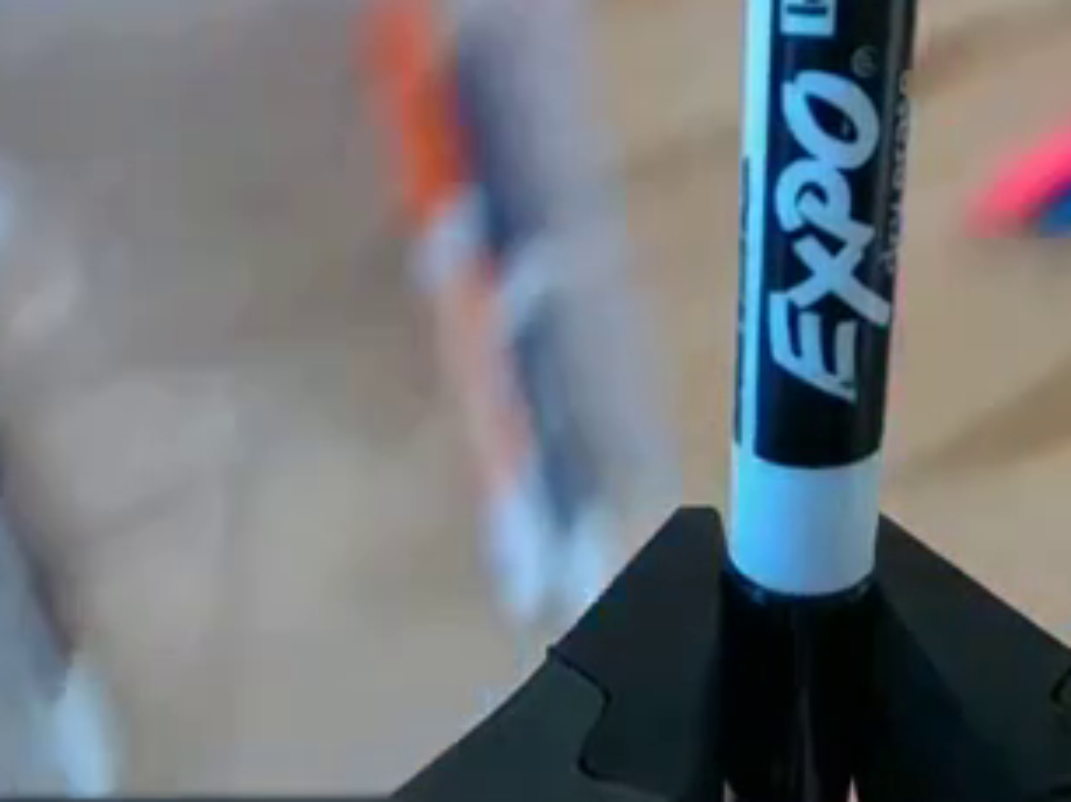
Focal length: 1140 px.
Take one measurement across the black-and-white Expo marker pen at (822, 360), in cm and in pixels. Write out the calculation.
Actual size: about 1.0 cm
Opposite edges: (741, 357), (888, 364)
Apparent size = sqrt((888 - 741)^2 + (364 - 357)^2) = 147 px
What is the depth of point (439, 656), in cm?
26.8
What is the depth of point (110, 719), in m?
0.241
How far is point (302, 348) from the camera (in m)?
0.244
